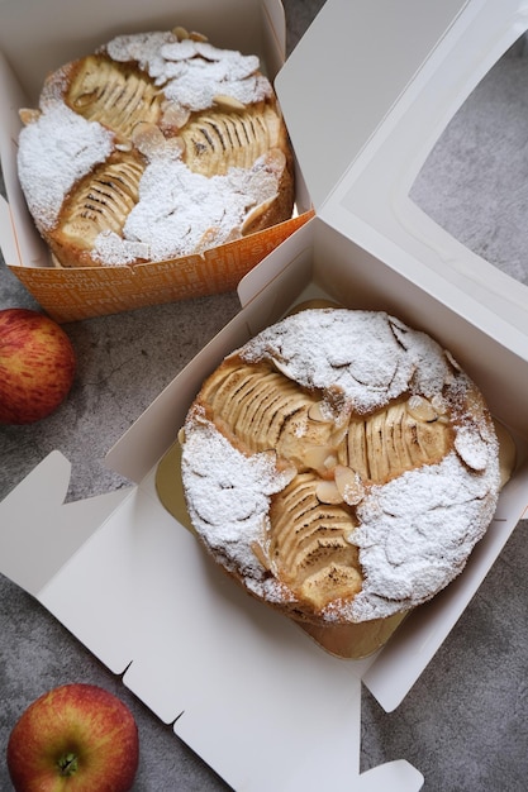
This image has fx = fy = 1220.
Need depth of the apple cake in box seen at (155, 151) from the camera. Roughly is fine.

roughly 0.74 metres

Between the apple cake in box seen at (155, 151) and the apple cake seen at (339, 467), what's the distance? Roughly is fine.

roughly 0.23 metres

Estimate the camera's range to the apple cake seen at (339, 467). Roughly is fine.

roughly 0.67 metres

